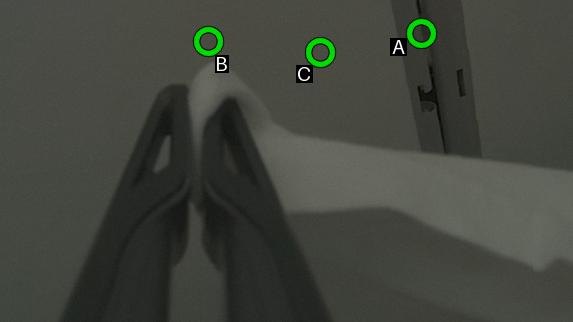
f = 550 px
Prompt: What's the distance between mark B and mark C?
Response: 12.2 cm.

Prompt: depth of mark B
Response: 53.3 cm.

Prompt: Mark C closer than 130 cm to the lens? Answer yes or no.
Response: Yes.

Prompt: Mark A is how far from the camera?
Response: 61.4 cm.

